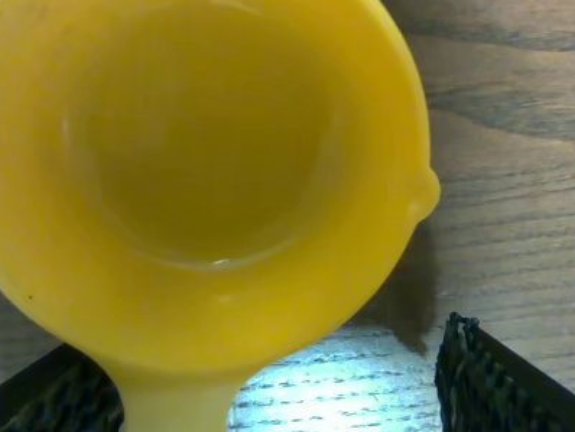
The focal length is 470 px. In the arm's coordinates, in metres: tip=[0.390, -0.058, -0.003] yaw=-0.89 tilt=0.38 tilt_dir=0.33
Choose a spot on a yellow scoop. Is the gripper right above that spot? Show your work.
Yellow scoop: pixel (174, 135)
Going straight down, the gripper lands at: (282, 336)
Gap right in the picture ≈ -0.022 m
Gap up in the picture ≈ 0.043 m
Picture right, in the arm's axes = (cos(yaw), sin(yaw)) = (cos(-0.89), sin(-0.89)) = (0.629, -0.777)
Picture up, in the arm's axes = (-sin(yaw), cos(yaw)) = (0.777, 0.629)
Move = gap right * picture right + gap up * picture up = -0.022 * (0.629, -0.777) + 0.043 * (0.777, 0.629) = (0.020, 0.044) m
New position = tip + move = (0.390, -0.058) + (0.020, 0.044) = (0.410, -0.014) m
Length of the move = sqrt(0.020^2 + 0.044^2) = 0.048 m
Lined up (within 0.02 m)? 0.048 >= 0.02, so no
